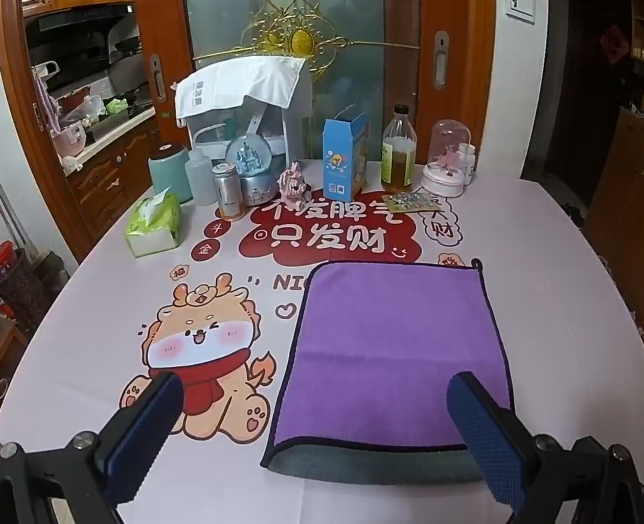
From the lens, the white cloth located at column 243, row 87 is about 0.579 m away.
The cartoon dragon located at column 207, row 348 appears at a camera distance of 0.400 m.
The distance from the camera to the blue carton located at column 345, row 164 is 0.606 m.
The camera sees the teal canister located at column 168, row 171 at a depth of 0.633 m.
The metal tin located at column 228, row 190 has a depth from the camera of 0.588 m.
